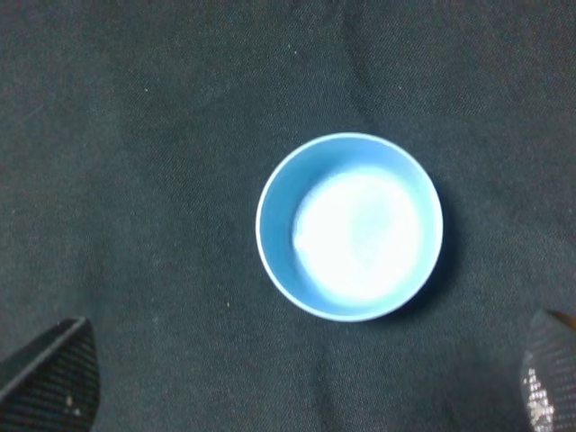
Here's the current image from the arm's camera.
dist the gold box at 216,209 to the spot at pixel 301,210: not in view
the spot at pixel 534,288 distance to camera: 36.8 centimetres
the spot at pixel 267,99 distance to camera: 40.7 centimetres
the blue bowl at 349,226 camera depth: 38.2 centimetres
